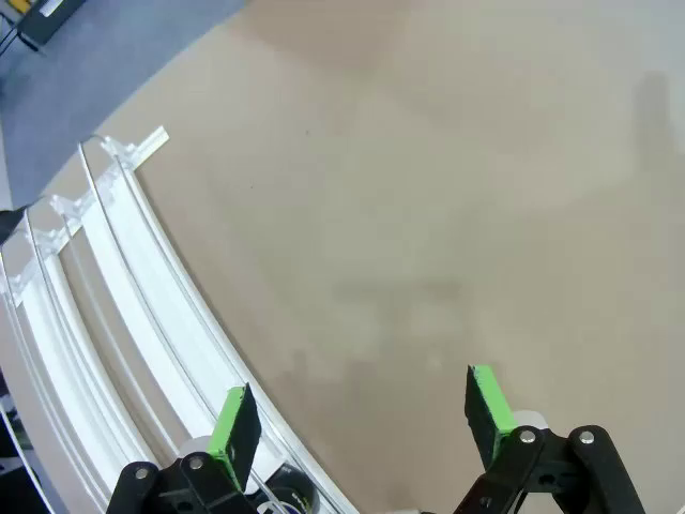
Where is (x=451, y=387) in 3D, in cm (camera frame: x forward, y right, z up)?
(23.4, 6.4, -7.0)

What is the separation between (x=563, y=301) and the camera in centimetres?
23.0

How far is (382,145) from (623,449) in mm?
281

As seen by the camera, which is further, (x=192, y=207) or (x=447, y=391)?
(x=192, y=207)

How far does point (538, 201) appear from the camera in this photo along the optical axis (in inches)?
9.43

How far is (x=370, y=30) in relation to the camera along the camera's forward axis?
27.3 cm

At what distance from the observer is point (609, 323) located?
223mm

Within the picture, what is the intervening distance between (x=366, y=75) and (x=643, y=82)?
0.246m

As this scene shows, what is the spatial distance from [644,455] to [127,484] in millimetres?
313

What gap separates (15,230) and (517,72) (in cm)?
50.4

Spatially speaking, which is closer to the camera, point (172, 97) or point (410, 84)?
point (410, 84)

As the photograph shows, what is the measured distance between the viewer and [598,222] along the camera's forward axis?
23.2 cm

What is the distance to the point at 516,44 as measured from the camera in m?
0.255

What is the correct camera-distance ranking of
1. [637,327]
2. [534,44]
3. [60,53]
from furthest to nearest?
[60,53] → [534,44] → [637,327]

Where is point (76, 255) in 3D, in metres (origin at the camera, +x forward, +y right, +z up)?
(0.284, -0.243, 0.019)

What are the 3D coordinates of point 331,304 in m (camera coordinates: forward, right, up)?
(0.250, -0.012, -0.018)

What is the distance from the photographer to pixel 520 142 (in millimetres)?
246

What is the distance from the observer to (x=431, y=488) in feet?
0.743

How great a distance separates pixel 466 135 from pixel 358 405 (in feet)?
0.649

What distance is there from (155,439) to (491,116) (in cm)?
34.8

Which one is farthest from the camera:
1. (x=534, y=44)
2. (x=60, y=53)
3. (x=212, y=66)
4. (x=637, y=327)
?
(x=60, y=53)

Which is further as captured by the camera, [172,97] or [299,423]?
[172,97]

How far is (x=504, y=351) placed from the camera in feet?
0.760
